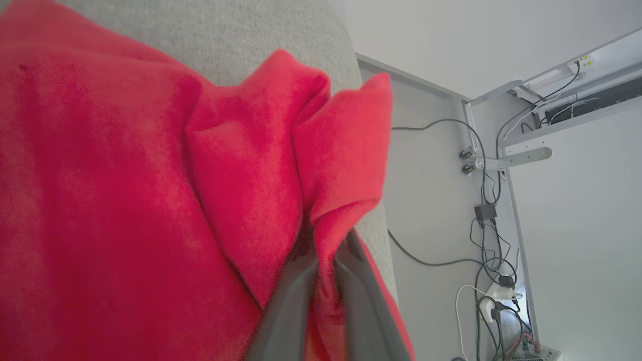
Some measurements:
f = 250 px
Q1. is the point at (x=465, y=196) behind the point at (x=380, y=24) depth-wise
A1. Yes

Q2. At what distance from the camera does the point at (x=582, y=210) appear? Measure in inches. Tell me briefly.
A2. Approximately 28.7 inches.

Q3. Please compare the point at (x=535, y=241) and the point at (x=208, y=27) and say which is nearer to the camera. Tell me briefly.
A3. The point at (x=208, y=27) is nearer.

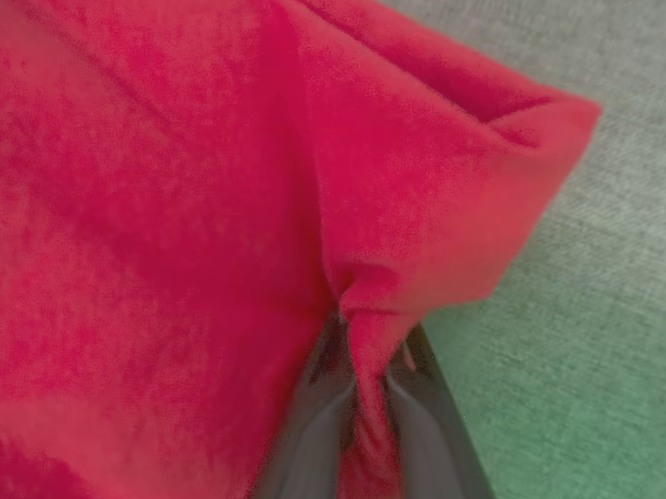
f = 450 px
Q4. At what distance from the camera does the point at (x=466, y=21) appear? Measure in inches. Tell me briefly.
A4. Approximately 3.5 inches.

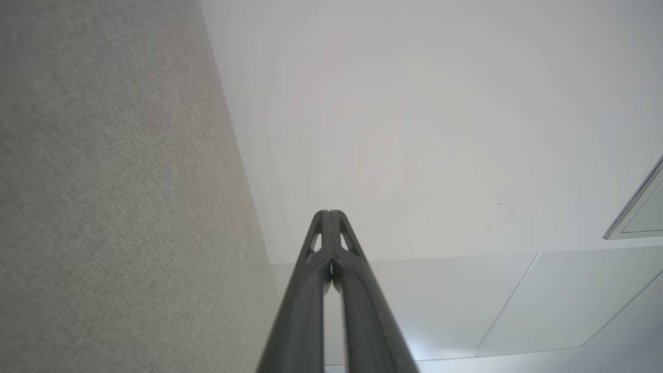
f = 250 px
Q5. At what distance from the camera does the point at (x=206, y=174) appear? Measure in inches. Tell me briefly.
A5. Approximately 10.5 inches.

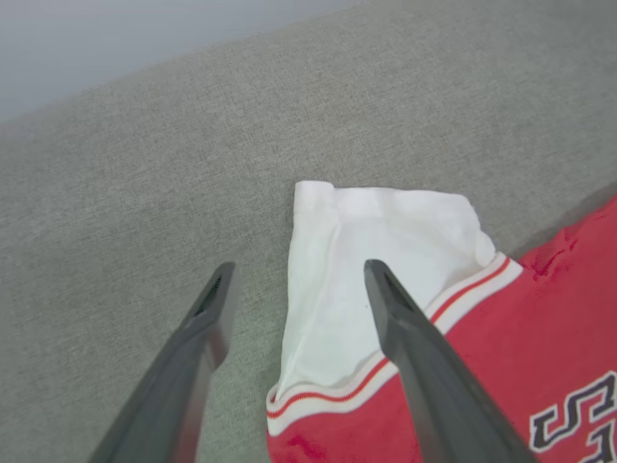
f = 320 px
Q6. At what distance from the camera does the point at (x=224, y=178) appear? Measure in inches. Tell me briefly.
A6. Approximately 8.2 inches.

